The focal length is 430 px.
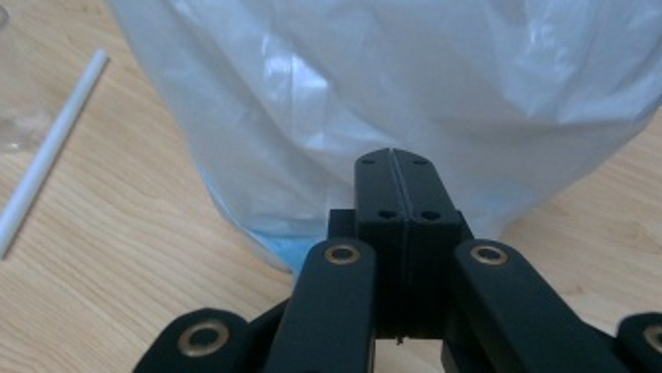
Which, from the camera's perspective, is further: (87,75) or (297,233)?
(87,75)

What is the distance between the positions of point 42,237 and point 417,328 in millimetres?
288

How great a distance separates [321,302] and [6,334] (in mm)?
264

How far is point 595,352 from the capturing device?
5.1cm

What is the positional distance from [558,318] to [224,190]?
0.527 feet

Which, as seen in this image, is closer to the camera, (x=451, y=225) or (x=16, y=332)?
(x=451, y=225)

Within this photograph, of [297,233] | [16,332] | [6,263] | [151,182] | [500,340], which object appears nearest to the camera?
[500,340]

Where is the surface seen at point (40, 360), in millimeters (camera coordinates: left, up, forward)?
(155, -93, 238)

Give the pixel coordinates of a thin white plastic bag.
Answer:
(402, 40)

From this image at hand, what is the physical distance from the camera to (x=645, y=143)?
1.178ft

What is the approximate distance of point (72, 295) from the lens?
262 millimetres

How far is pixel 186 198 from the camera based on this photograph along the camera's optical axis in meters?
0.31

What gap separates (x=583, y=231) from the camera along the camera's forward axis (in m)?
0.30

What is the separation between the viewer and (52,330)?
0.25m

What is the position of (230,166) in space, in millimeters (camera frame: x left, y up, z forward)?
(41, 8, 179)

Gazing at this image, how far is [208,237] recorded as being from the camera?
0.29 metres

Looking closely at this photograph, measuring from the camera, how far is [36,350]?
24.2 cm
